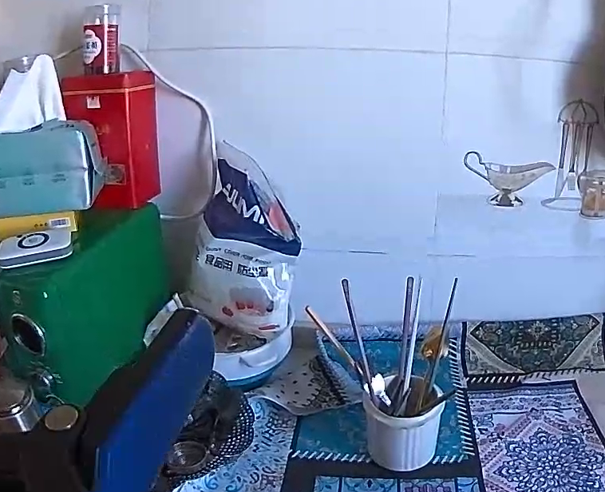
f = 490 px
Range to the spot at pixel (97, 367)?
0.559 m.
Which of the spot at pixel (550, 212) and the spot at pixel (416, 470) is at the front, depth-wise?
The spot at pixel (416, 470).
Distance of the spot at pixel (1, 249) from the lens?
0.499 m.
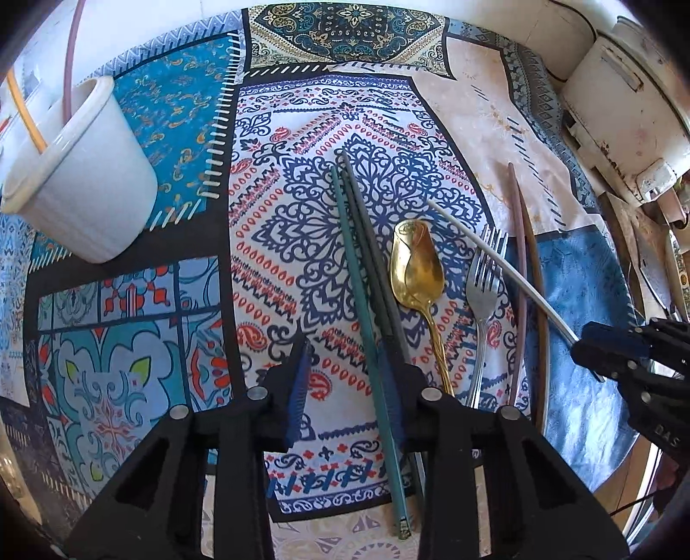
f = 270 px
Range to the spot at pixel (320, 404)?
0.119 m.
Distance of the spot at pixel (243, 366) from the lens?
0.120 m.
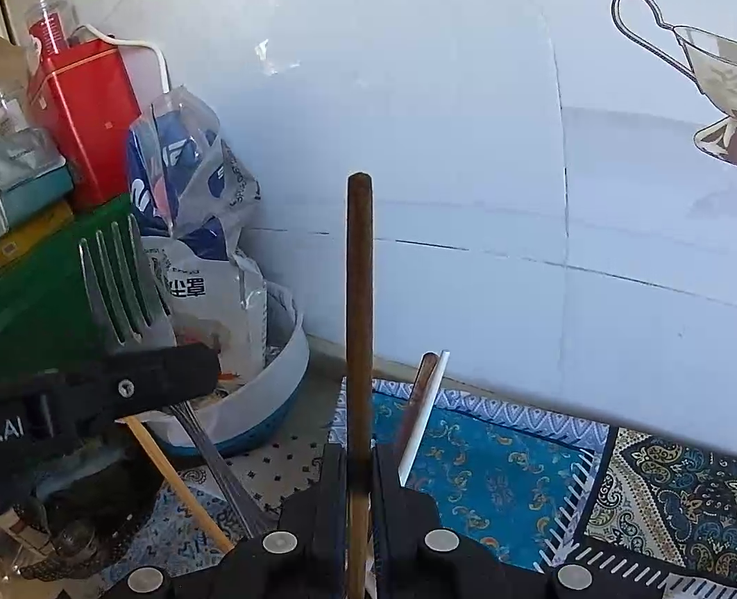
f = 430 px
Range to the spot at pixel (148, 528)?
0.299 m.
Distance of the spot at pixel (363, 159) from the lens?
0.284 m.
